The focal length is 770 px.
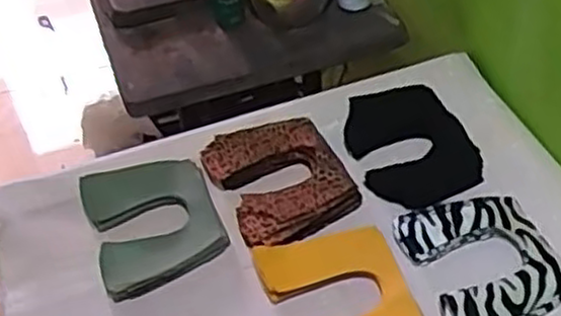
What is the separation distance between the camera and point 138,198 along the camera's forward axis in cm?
83.9

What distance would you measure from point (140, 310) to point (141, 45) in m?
0.455

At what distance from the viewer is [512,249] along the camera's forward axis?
2.454 feet

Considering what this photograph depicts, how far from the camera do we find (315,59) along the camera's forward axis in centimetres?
106.5

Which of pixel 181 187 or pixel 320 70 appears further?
pixel 320 70

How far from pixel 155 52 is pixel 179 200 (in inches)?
11.86

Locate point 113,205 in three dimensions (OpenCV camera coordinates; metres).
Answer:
(-0.182, 0.051, 0.835)

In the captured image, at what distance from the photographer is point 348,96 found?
0.935m

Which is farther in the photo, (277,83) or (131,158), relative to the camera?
(277,83)

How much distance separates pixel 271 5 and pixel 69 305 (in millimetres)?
510

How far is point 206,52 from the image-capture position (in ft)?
3.515

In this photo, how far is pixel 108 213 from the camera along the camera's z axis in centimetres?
83.2

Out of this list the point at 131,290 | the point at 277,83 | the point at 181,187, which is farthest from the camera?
the point at 277,83

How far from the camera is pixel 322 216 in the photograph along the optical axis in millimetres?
807

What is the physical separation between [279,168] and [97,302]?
0.245m

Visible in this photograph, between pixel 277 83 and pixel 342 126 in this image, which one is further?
pixel 277 83

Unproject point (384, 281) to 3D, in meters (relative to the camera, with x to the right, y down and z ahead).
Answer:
(0.100, 0.119, 0.739)

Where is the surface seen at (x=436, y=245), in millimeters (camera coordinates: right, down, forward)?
(156, 88, 768)

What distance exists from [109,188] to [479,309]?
40.9 cm

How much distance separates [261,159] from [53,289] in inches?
10.29

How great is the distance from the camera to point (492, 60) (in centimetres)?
98.9

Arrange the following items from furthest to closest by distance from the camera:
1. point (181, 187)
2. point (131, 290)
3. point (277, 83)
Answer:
point (277, 83)
point (181, 187)
point (131, 290)

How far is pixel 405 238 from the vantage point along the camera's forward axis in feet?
2.542
